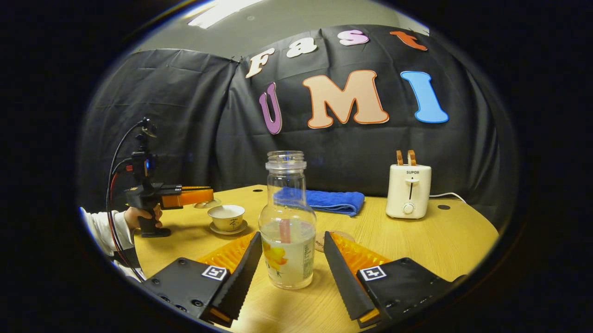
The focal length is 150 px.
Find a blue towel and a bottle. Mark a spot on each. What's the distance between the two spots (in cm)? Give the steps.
Blue towel: at (343, 202), depth ~ 44.0 cm
Bottle: at (287, 220), depth ~ 12.3 cm
Offset across the image ~ 16.5 cm
Depth offset = 44.0 - 12.3 = 31.7 cm
Straight-line distance = sqrt(offset across the image**2 + depth offset**2) = sqrt(16.5**2 + 31.7**2) = 35.7 cm
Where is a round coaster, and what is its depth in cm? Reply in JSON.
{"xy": [320, 237], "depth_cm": 28.3}
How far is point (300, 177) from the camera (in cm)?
13.0
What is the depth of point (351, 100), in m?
0.559
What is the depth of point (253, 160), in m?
0.920
